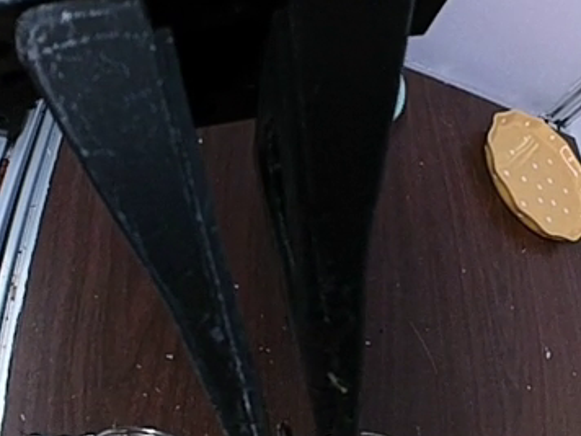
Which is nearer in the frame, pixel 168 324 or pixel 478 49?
pixel 168 324

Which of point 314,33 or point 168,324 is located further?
point 168,324

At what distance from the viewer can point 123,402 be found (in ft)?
1.21

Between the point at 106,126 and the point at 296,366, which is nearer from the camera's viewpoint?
the point at 106,126

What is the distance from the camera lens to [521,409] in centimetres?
50.7

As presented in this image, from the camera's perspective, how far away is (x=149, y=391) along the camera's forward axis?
0.38m

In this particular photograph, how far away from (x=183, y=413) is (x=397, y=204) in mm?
303

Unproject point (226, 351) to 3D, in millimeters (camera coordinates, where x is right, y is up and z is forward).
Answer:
(-9, -20, 79)

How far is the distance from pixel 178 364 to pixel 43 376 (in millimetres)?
102

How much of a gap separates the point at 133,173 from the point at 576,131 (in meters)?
0.89

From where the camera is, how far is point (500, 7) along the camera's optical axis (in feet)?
2.19

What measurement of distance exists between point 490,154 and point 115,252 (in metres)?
0.46

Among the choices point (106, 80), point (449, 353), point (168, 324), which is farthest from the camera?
point (449, 353)

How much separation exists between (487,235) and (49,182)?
1.494ft

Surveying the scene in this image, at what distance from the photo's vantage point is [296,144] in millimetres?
76

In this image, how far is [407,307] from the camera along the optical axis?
50.6cm

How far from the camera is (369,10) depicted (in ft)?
0.24

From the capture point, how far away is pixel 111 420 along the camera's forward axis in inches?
14.15

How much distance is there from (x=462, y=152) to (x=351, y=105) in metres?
0.61

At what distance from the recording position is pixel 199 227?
75mm

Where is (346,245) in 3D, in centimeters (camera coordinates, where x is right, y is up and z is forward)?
(0.8, -0.4, 8.0)

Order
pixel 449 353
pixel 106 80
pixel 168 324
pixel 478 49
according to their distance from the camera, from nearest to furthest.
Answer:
1. pixel 106 80
2. pixel 168 324
3. pixel 449 353
4. pixel 478 49

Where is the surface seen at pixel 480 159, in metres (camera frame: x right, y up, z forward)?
(0.235, 0.073, 0.656)
